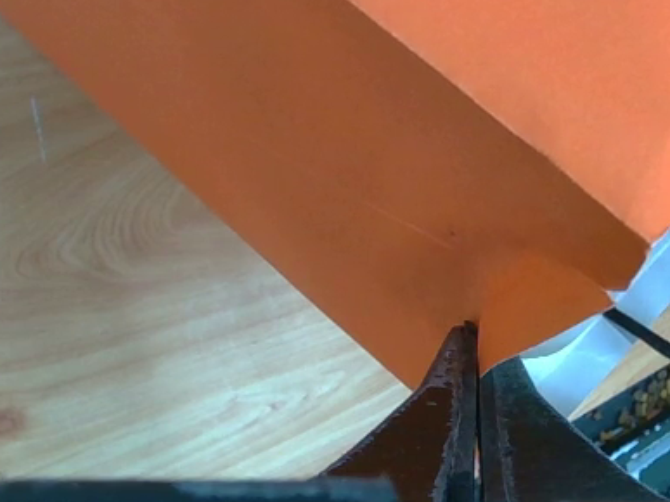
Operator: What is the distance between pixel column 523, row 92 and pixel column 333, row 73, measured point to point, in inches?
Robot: 1.3 in
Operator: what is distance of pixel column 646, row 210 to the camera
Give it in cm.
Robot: 8.5 cm
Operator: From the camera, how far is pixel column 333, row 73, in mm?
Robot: 115 mm
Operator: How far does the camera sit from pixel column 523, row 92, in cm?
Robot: 9.3 cm
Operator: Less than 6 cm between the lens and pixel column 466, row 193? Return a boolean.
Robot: false
